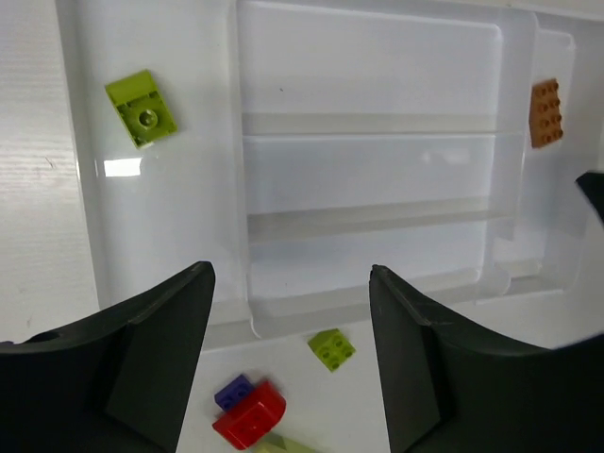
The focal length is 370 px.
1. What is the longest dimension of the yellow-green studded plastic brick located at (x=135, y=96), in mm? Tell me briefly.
Looks like 45mm.
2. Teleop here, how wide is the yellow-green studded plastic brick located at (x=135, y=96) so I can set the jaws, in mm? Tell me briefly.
30mm or so.
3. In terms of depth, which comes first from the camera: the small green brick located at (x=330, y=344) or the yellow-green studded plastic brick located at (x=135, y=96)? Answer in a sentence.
That's the yellow-green studded plastic brick.
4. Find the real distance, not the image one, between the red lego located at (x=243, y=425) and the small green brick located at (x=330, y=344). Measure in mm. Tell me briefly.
About 103mm apart.
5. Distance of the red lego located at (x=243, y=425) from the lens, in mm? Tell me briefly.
Approximately 322mm.
